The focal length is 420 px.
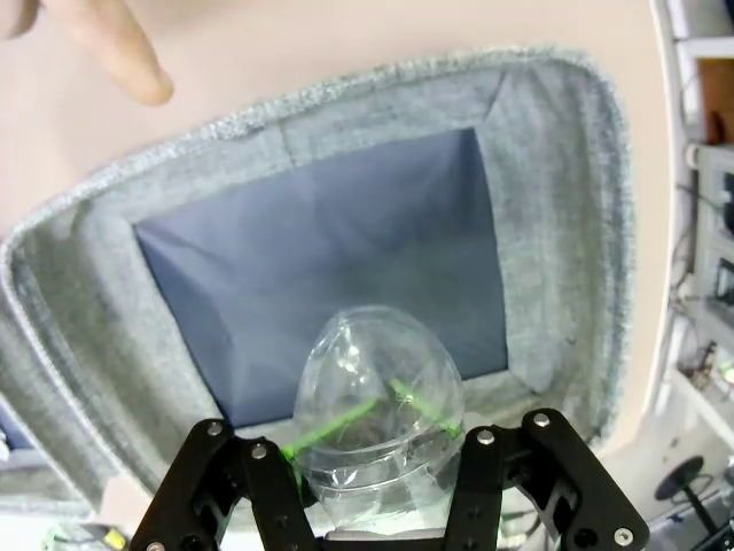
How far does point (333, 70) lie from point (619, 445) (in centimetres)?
39.1

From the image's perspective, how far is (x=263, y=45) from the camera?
0.191 metres

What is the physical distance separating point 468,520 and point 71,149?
274 millimetres

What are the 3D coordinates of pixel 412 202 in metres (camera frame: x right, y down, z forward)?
(0.025, -0.046, 0.224)

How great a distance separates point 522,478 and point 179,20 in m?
0.259

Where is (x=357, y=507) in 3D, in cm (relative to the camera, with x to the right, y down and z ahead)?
(-0.2, 5.6, 9.8)

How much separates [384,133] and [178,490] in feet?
0.597

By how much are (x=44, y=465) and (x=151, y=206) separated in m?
0.320

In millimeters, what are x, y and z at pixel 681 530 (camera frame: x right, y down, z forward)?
(2108, 1625, 1870)

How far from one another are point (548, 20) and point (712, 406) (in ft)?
5.227

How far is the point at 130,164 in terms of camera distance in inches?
5.17

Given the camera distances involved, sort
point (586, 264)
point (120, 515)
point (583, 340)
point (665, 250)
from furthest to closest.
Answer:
point (120, 515) > point (665, 250) > point (583, 340) > point (586, 264)

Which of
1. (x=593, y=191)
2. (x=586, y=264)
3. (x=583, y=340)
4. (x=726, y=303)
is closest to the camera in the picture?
(x=593, y=191)

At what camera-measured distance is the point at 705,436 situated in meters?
1.639

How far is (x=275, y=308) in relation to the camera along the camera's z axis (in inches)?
9.72

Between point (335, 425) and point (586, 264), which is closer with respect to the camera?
point (335, 425)

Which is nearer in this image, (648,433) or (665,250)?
(665,250)

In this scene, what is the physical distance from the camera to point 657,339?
0.279 metres

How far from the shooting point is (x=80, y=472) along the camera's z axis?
0.242 meters

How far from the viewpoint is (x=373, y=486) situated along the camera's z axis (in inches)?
3.89

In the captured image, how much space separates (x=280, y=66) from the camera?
0.645 feet

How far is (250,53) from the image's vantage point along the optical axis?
0.193m

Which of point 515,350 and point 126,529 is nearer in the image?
point 515,350
